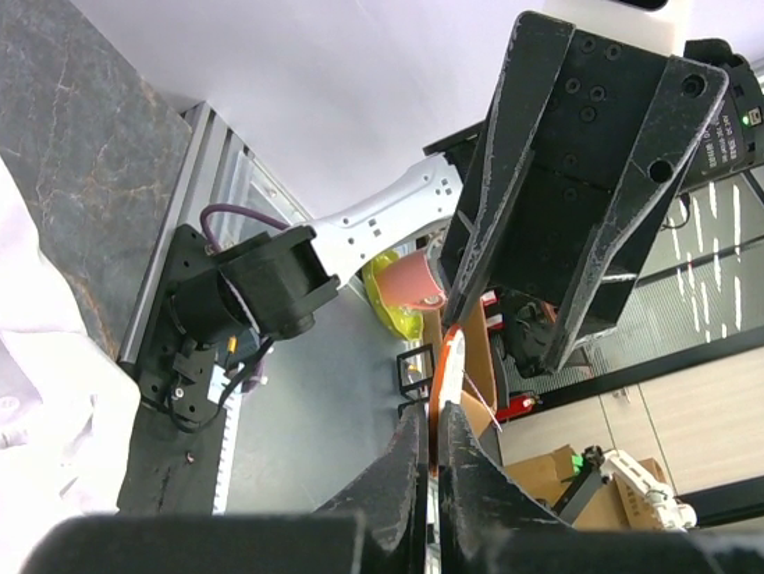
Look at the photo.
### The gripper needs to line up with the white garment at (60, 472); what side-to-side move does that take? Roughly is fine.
Left 24 centimetres.

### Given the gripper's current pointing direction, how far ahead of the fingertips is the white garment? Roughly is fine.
About 7 centimetres.

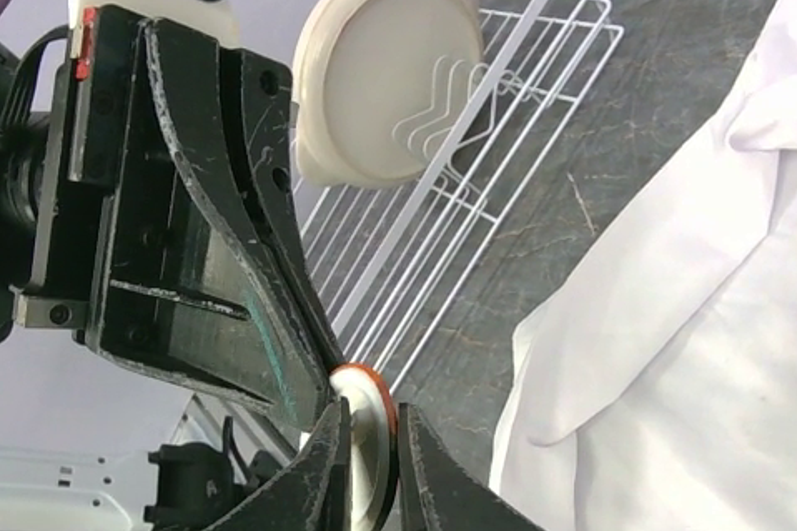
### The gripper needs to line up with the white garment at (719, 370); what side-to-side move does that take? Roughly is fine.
Right 19 centimetres.

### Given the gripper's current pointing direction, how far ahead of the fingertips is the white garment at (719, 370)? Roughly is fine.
About 14 centimetres.

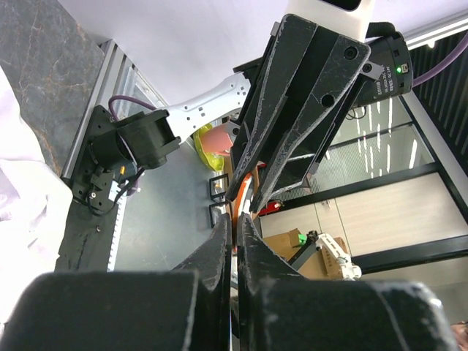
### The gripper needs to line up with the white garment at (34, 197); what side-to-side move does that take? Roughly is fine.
Left 24 centimetres.

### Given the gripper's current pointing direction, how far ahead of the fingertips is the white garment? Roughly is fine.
About 11 centimetres.

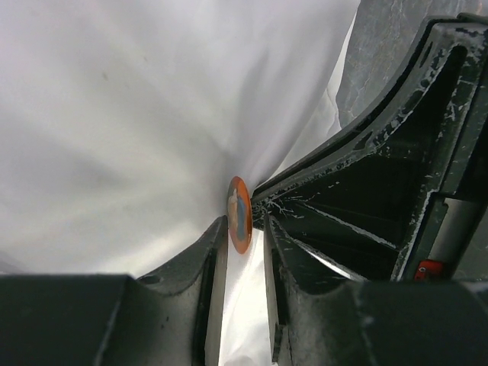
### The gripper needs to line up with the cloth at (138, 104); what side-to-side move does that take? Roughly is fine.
Left 5 centimetres.

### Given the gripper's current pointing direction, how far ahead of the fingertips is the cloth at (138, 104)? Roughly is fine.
About 4 centimetres.

